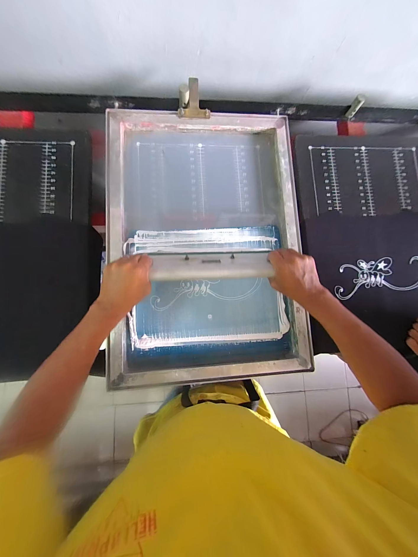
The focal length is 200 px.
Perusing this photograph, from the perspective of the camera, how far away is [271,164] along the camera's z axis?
0.55m

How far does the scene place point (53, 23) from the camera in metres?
0.42

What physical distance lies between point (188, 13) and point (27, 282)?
688 mm

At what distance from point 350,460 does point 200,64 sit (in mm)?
842

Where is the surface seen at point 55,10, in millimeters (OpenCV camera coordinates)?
(-308, -537, 409)

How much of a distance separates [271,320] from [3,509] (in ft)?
1.59

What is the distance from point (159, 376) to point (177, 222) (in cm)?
36.1

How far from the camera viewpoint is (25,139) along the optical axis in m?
0.50

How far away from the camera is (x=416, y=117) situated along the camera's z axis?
595mm

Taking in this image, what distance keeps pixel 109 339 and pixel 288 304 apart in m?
0.42

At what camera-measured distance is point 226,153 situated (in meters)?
0.55

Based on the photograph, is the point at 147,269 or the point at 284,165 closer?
the point at 147,269

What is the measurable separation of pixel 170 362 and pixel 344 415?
4.225ft

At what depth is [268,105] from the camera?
0.56 metres

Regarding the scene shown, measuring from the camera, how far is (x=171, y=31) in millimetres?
456

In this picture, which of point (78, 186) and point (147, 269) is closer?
point (147, 269)

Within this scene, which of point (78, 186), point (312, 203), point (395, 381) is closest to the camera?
point (395, 381)

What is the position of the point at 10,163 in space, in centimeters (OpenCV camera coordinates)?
(-47.8, -27.7, 49.1)

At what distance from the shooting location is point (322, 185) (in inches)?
22.08

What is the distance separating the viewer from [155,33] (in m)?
0.46

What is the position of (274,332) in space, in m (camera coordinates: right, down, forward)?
(0.161, 0.133, 0.502)

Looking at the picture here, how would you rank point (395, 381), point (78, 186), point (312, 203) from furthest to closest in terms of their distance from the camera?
point (312, 203) > point (78, 186) > point (395, 381)

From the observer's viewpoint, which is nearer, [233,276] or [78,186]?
[233,276]
